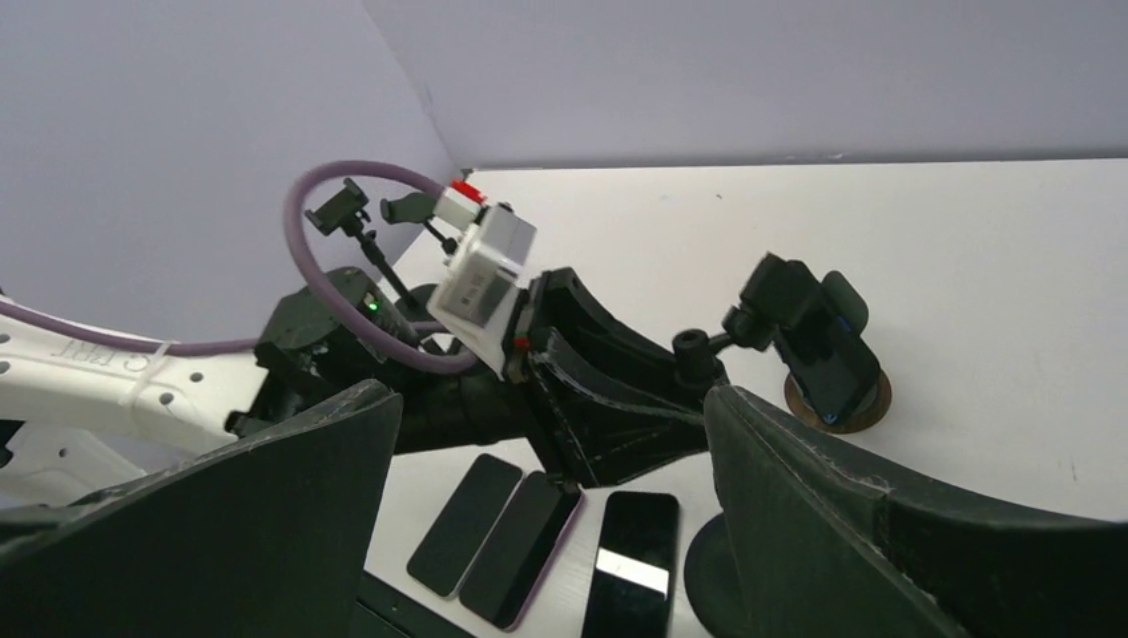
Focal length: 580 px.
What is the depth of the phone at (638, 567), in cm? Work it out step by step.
Actual size ≈ 7.0 cm
Edges: (595, 561), (673, 573)
Size in the image = √((673 − 595)² + (573 − 561)²) = 79 px
Distance = focal length × actual size / size in the image = 580 × 7.0 / 79 = 51.4 cm
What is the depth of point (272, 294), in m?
0.901
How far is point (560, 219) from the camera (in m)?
0.920
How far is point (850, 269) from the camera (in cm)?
64.6
